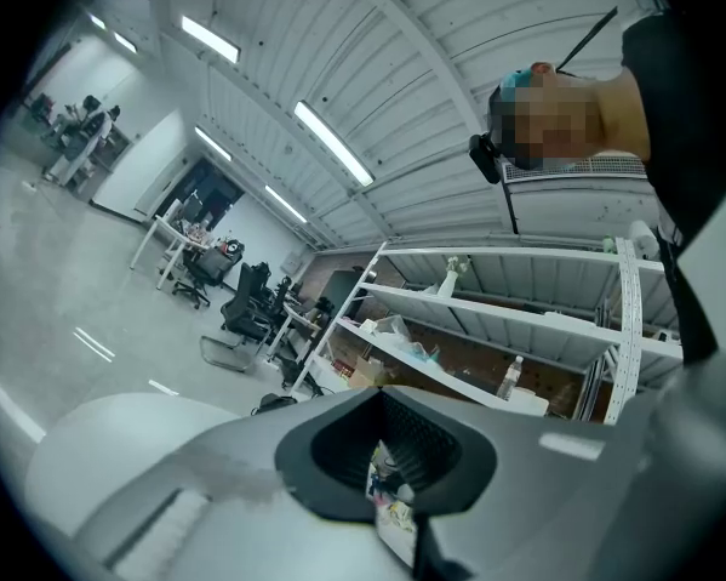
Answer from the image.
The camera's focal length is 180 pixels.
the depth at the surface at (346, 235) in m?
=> 4.21 meters
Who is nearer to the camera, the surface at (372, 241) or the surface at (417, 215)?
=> the surface at (417, 215)
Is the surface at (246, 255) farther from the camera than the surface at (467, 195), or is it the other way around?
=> the surface at (246, 255)
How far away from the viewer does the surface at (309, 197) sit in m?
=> 3.52 meters
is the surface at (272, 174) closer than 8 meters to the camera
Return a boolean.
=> true
